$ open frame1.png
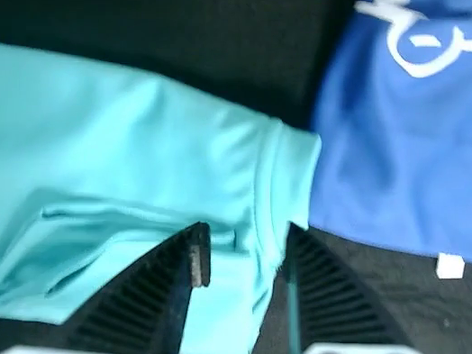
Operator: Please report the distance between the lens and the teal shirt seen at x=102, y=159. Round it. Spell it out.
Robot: Twenty-one centimetres.
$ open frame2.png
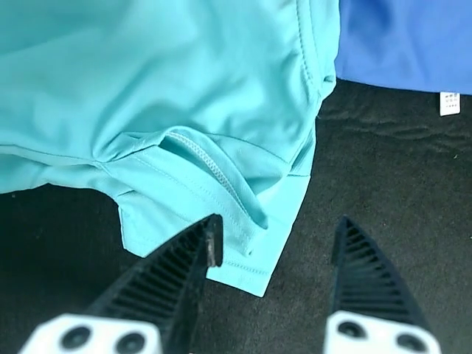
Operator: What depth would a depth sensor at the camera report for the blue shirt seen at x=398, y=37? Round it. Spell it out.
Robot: Twenty-two centimetres.
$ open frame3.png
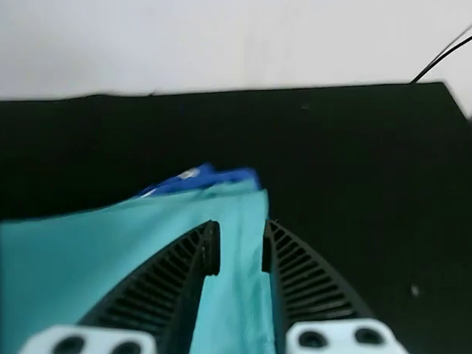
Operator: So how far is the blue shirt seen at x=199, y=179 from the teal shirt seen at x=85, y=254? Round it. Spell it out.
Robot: Ten centimetres.
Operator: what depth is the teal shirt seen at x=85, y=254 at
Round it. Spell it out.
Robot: Twenty-two centimetres.
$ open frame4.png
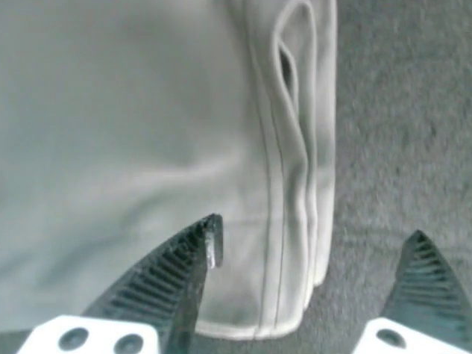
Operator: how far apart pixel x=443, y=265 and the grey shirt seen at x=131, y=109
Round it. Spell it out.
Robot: Twelve centimetres.
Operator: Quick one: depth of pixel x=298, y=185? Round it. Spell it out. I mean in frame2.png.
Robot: Twenty-four centimetres.
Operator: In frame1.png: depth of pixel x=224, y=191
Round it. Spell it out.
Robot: Twenty centimetres.
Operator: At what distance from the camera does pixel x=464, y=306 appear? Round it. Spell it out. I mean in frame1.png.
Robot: Twenty-five centimetres.
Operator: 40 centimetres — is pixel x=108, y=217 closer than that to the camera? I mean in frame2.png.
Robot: Yes.
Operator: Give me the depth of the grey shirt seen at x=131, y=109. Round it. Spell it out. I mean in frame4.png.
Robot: Fourteen centimetres.
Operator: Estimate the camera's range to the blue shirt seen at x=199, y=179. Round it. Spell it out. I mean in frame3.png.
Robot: Twenty-nine centimetres.
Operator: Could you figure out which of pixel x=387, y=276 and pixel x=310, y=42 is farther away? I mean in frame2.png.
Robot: Pixel x=310, y=42.
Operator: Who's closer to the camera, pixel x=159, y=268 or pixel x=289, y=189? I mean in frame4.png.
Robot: Pixel x=159, y=268.
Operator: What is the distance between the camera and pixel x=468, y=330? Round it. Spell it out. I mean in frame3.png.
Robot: Twenty-eight centimetres.
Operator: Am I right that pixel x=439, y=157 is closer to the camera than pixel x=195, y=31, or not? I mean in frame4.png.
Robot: No.
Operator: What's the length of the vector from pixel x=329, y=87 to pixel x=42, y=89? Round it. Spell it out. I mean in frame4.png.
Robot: Twelve centimetres.
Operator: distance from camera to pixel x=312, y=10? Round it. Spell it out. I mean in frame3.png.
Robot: Thirty-two centimetres.
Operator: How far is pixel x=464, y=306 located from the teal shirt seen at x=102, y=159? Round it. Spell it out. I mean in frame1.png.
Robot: Twenty-three centimetres.
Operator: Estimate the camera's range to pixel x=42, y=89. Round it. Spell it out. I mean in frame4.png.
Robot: Fourteen centimetres.
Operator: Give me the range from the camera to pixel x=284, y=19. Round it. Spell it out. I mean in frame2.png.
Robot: Twenty centimetres.
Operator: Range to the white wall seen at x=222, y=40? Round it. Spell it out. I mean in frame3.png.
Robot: Thirty-three centimetres.
